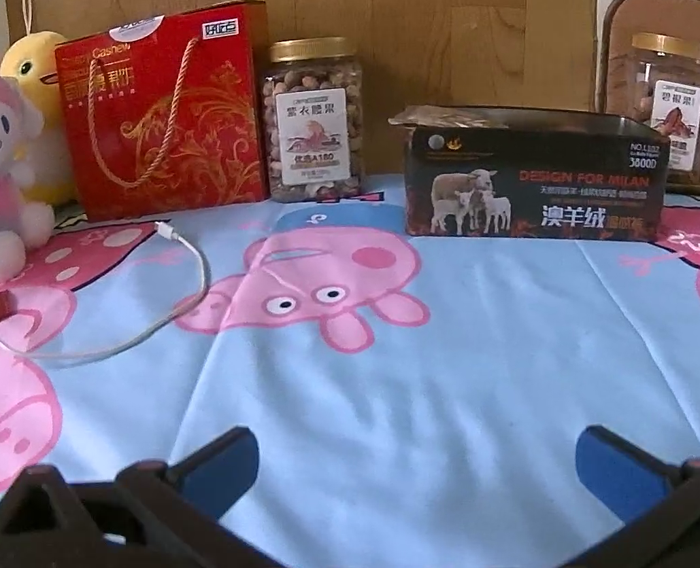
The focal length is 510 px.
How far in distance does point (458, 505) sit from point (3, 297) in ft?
1.249

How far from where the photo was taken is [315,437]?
21.1 cm

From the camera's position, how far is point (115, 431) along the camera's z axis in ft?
0.722

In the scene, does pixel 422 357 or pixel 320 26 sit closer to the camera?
pixel 422 357

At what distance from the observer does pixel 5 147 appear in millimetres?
376

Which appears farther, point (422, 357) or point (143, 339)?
point (143, 339)

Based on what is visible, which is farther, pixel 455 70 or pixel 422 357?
pixel 455 70

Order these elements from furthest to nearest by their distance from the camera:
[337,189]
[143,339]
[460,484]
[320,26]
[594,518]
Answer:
[320,26] > [337,189] > [143,339] > [460,484] > [594,518]

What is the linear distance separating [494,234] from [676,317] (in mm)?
150

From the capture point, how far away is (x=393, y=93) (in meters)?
0.556

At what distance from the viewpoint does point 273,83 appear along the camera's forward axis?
1.403ft

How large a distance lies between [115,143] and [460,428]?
1.393 feet

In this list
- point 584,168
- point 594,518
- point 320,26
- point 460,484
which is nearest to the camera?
point 594,518

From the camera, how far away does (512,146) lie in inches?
13.06

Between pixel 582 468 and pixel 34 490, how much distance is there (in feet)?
0.456

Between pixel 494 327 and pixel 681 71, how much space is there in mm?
393

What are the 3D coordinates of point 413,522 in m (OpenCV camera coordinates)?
(0.022, 0.087, 0.170)

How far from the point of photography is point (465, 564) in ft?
0.499

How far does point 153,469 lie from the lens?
96 millimetres

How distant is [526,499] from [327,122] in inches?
14.20

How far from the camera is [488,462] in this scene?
0.189m

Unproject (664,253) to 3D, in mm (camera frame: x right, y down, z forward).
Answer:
(229, -25, 320)

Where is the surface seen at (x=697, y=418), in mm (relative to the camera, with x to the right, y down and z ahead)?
(160, 62, 189)
